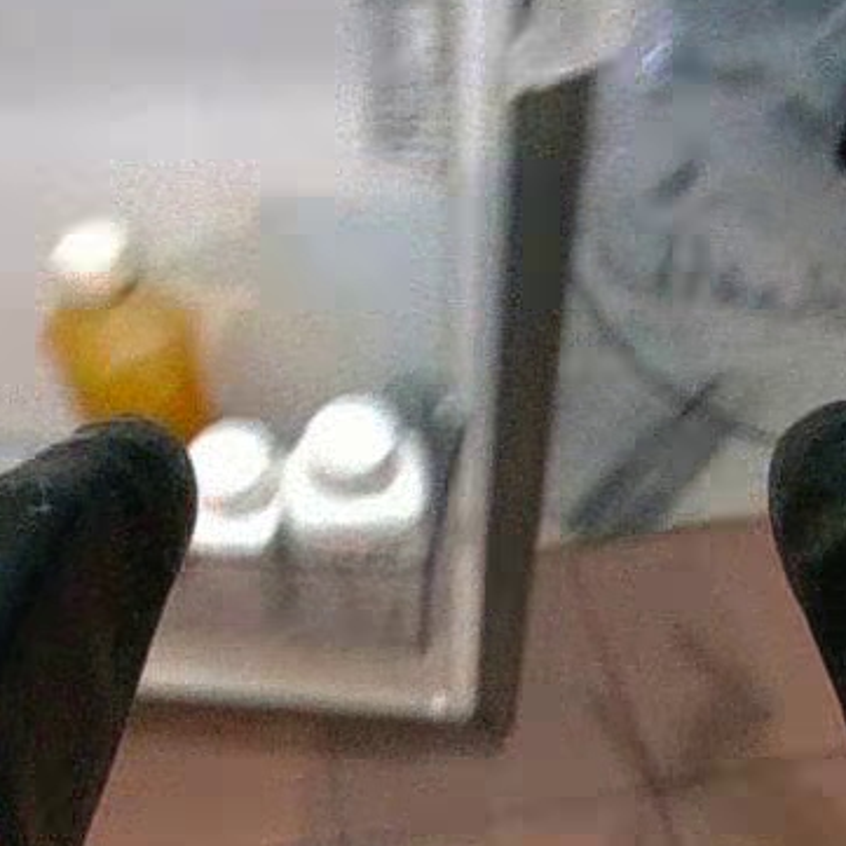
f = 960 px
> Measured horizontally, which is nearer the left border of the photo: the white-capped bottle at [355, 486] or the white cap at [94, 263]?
the white cap
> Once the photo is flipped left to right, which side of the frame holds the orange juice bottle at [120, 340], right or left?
right
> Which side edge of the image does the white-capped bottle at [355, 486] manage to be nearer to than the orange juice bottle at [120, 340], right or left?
right
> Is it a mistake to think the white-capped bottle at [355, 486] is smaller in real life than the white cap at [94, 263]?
yes
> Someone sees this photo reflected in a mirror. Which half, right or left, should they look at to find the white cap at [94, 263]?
right
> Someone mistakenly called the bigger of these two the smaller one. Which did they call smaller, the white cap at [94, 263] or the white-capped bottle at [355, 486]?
the white-capped bottle
